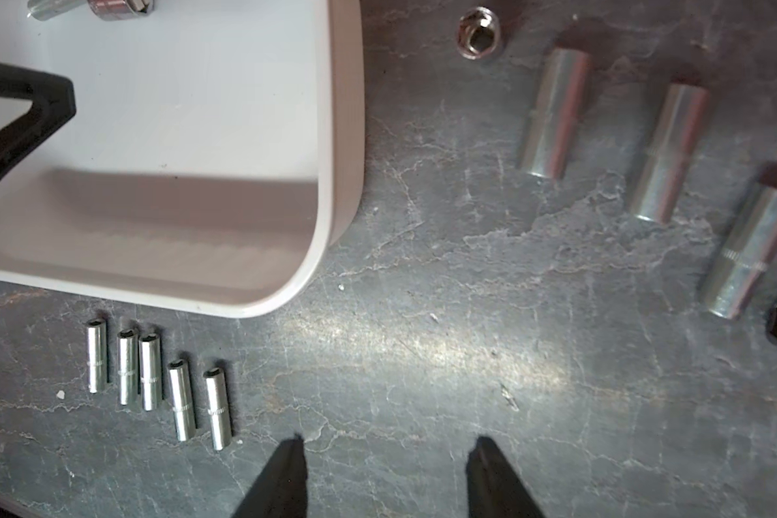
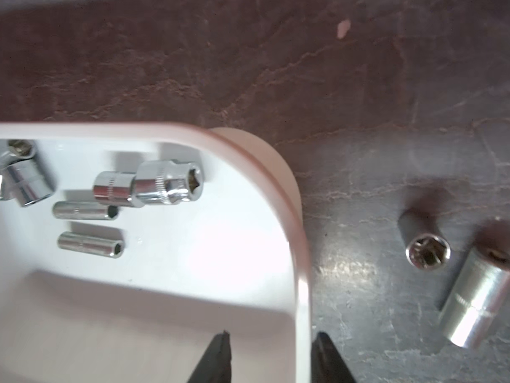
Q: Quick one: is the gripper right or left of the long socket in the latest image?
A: left
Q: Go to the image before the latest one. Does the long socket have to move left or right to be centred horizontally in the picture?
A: right
